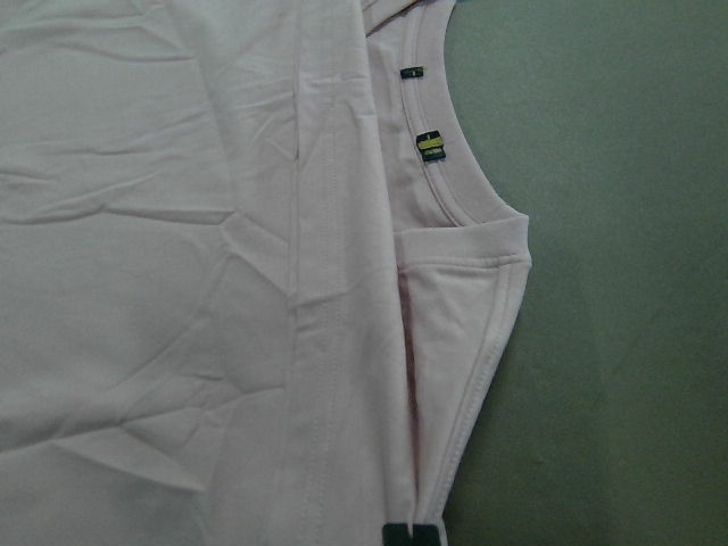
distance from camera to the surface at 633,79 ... 10.5 in
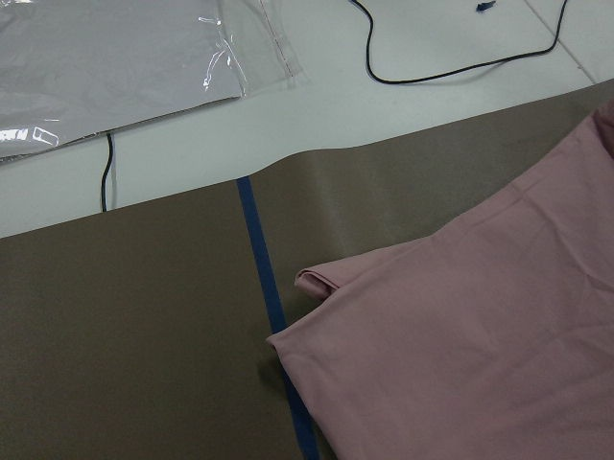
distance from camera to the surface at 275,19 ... 23.3 in
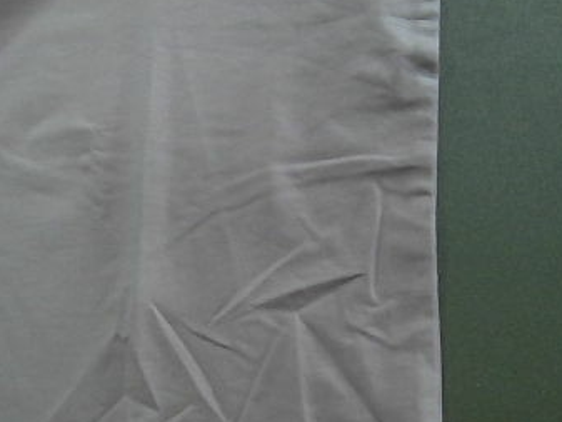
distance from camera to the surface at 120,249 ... 11.8 in
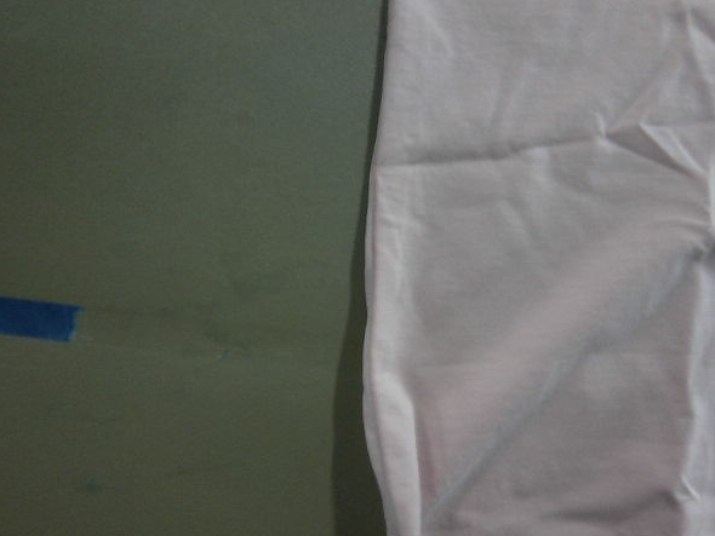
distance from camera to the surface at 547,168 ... 6.5 in
